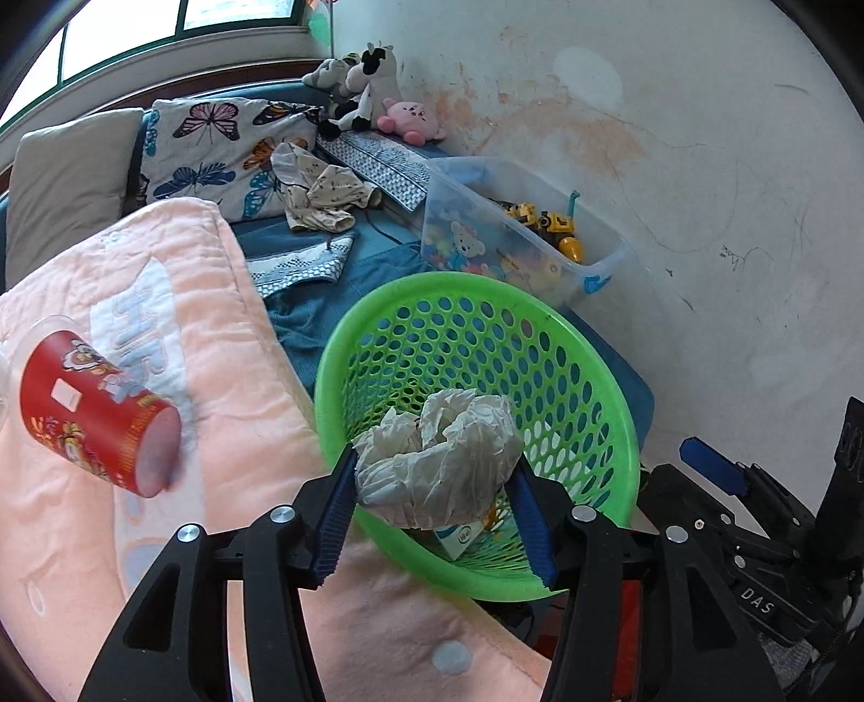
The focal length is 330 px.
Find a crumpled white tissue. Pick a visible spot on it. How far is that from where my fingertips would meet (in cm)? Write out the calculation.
Where the fingertips would meet: pixel (430, 454), depth ≈ 13.1 cm
Crumpled white tissue: pixel (439, 462), depth ≈ 10.2 cm
Ahead = object depth - fingertip depth = 10.2 - 13.1 = -2.9 cm
Right of the fingertips ≈ 0.3 cm
Down from the fingertips ≈ -0.5 cm
Distance = sqrt(ahead^2 + right^2 + down^2) = sqrt((-2.9)^2 + 0.3^2 + (-0.5)^2) = 3.0 cm
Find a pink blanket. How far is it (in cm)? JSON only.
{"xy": [225, 410], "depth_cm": 18.3}
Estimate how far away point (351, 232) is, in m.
0.807
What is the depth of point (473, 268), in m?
0.704
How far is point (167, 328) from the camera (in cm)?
20.3
